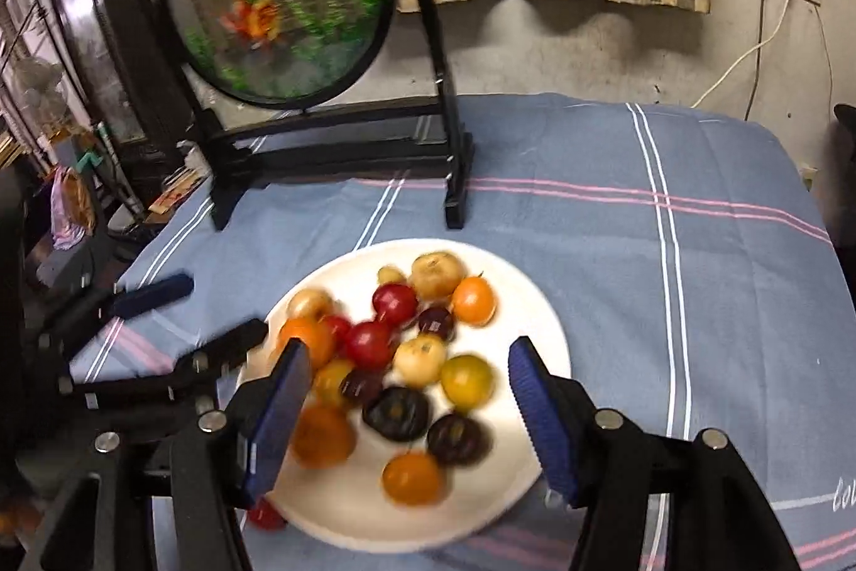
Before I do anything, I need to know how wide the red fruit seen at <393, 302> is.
3.7 cm
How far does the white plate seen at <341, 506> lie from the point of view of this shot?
22.2 cm
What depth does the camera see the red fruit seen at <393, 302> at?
30.2 cm
